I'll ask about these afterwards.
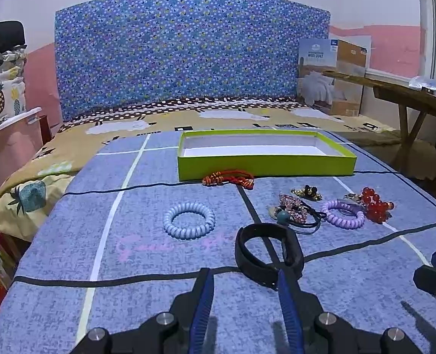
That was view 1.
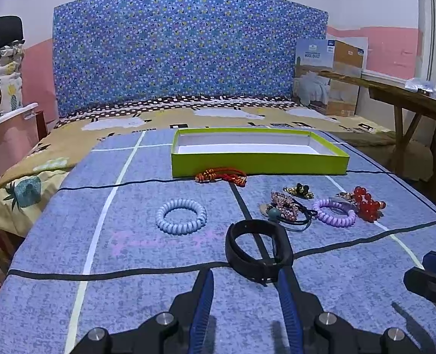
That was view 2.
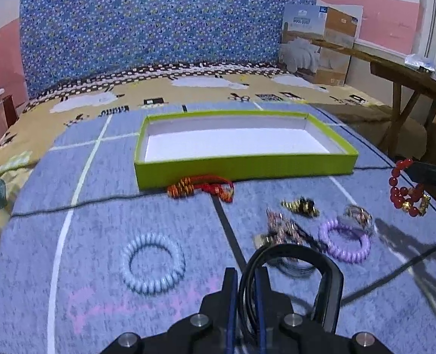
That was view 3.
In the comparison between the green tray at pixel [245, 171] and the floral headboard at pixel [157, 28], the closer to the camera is the green tray.
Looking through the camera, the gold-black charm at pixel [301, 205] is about 22 centimetres away.
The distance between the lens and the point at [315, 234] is 20 centimetres.
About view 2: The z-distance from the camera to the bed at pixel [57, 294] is 14 centimetres.
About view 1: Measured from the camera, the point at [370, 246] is 19 centimetres away.
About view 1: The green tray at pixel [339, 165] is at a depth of 33 centimetres.
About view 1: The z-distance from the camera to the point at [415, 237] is 19 centimetres.
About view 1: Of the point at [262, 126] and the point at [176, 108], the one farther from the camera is the point at [176, 108].
